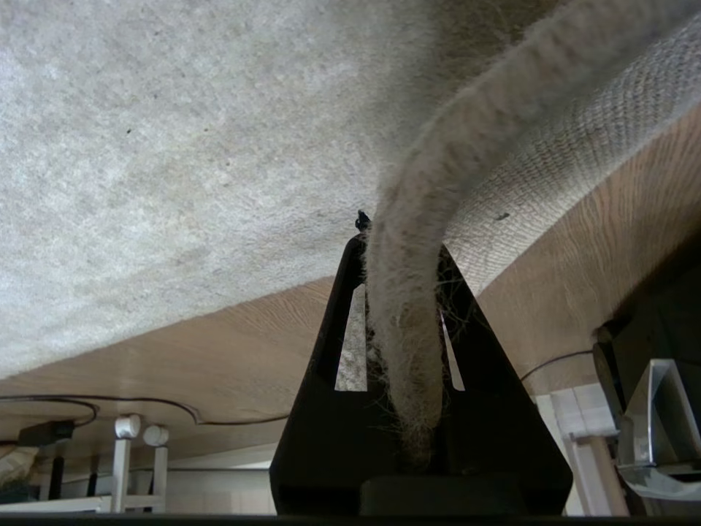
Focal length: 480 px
The surface at (37, 386) lies at roughly 73.7 centimetres from the camera.
Seen from the camera, the surface at (149, 33) lies at a depth of 22.1 centimetres.
The z-distance from the camera to the surface at (261, 106) is 26.7 centimetres.
The distance from the camera to the surface at (155, 69) is 23.9 centimetres.
The camera's distance to the surface at (144, 63) comes out to 23.5 centimetres.
Of the surface at (141, 376) and the surface at (661, 402), the shallower in depth is the surface at (661, 402).
From the surface at (661, 402) to the surface at (141, 376) it is 72.6 centimetres.
